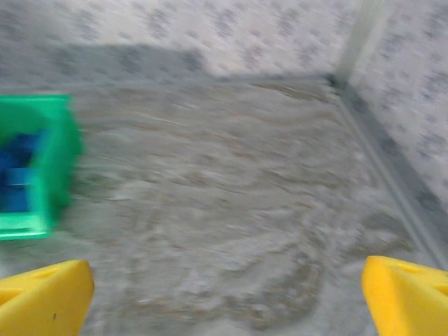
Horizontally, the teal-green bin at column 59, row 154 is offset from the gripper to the left.
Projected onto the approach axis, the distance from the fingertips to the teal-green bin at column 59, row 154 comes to 24.2 cm.
